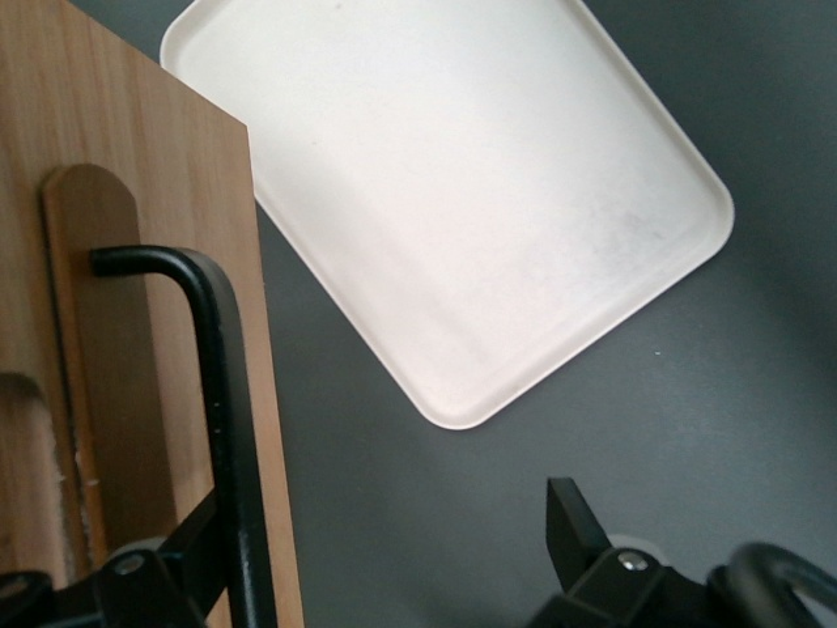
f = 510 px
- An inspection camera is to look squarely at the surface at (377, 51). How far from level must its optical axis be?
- roughly 90 degrees
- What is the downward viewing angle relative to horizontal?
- roughly 81 degrees
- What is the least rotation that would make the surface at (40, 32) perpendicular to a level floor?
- roughly 6 degrees
